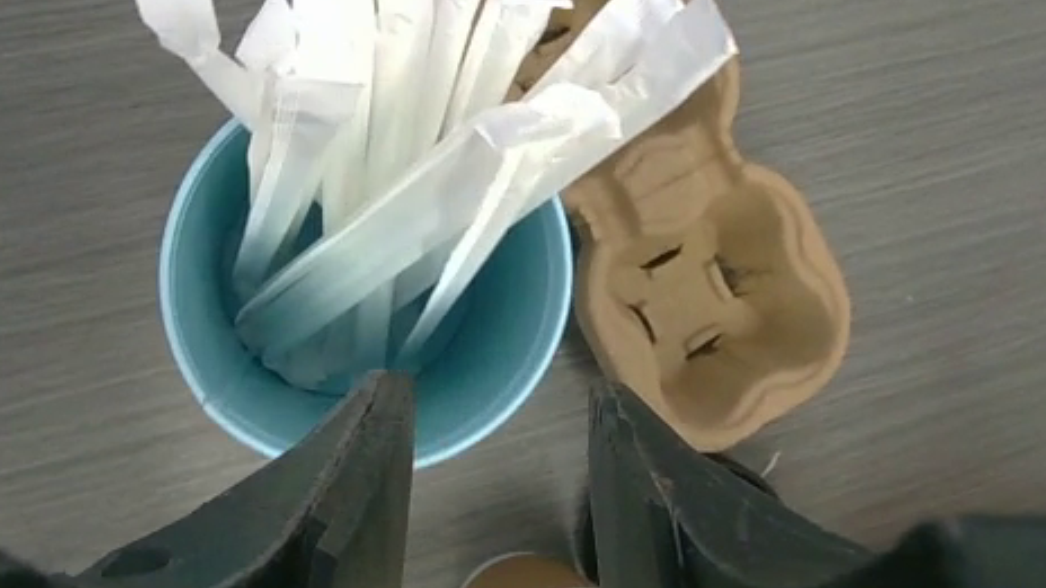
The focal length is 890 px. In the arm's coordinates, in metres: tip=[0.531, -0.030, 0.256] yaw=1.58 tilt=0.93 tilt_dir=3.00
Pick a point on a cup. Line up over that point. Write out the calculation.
Cup: at (494, 359)
Going straight down, the gripper lands at: (392, 345)
Gap right in the picture ≈ 0.020 m
Gap up in the picture ≈ 0.001 m
Picture right, in the arm's axes = (cos(yaw), sin(yaw)) = (cos(1.58), sin(1.58)) = (-0.009, 1.000)
Picture up, in the arm's axes = (-sin(yaw), cos(yaw)) = (-1.000, -0.009)
Move = gap right · picture right + gap up · picture up = 0.020 · (-0.009, 1.000) + 0.001 · (-1.000, -0.009) = (-0.001, 0.020) m
Target = tip + move = (0.531, -0.030) + (-0.001, 0.020) = (0.530, -0.010) m
Distance to move = √((-0.001)² + 0.020²) = 0.02002 m
Already lined up (within 0.02 m)? 0.02002 ≥ 0.02, so no
